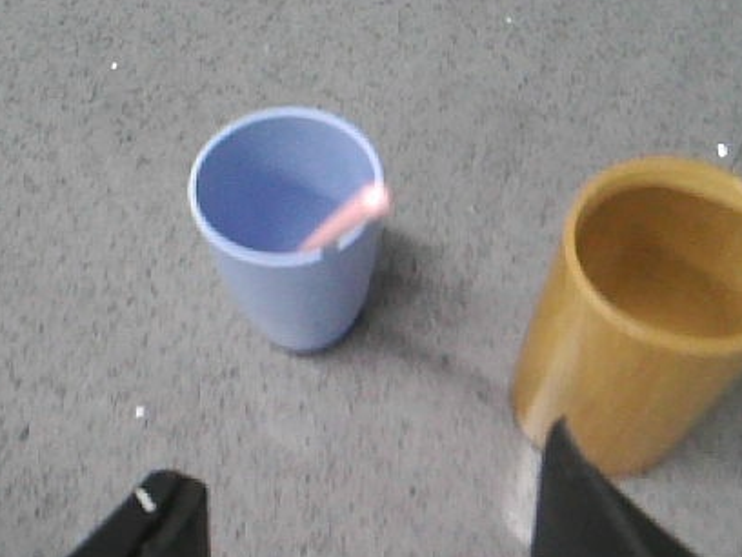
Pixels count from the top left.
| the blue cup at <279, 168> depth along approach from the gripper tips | 0.288 meters |
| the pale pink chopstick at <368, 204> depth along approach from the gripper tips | 0.169 meters |
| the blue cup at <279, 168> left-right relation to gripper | left |
